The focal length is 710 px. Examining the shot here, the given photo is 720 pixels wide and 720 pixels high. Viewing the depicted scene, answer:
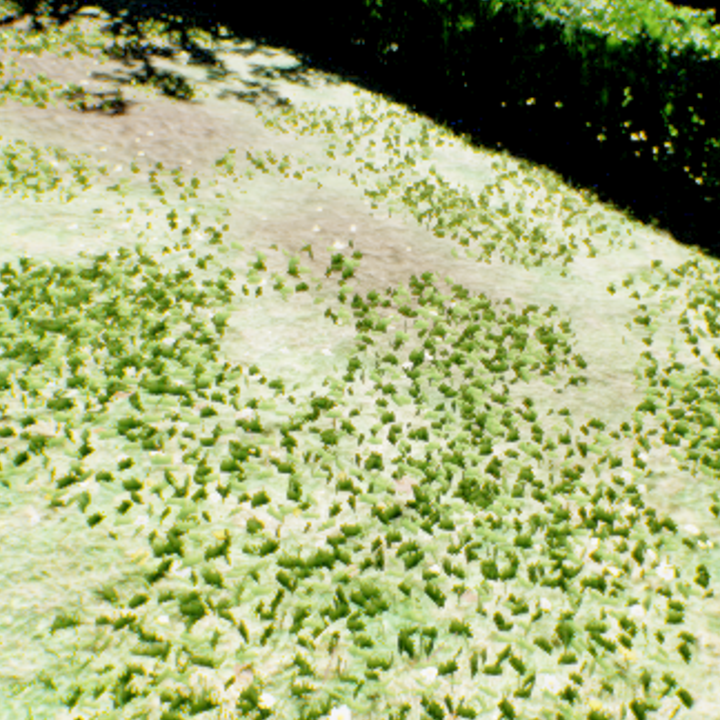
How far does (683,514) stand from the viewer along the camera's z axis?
14.1 feet

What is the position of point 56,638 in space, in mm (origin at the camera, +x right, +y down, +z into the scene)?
(-1342, 1256, 3299)

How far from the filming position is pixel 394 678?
313 cm

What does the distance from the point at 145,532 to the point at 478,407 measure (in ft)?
7.75

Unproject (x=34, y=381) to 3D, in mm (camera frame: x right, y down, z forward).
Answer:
(-2030, 141, 4712)

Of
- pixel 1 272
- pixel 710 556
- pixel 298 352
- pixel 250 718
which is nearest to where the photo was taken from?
pixel 250 718

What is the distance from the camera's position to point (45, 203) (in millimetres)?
7444

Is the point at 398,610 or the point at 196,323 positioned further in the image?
the point at 196,323

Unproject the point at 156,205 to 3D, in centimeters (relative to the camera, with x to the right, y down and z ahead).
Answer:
(-209, -161, 776)

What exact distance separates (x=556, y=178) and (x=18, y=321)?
7.46 meters

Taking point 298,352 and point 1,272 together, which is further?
point 1,272

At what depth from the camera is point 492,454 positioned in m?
4.57

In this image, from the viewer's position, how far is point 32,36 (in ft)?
42.1

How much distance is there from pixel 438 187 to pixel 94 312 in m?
5.00

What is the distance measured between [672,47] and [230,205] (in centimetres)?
663

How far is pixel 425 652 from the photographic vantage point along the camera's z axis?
3.25 meters

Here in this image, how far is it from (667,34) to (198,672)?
10178 millimetres

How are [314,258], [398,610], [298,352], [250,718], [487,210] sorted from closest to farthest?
[250,718] < [398,610] < [298,352] < [314,258] < [487,210]

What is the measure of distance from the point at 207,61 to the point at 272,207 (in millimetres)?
6710

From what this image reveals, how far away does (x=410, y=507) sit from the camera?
4052mm

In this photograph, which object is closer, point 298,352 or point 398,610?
point 398,610

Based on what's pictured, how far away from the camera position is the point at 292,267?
6.32 metres

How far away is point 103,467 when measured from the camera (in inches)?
167
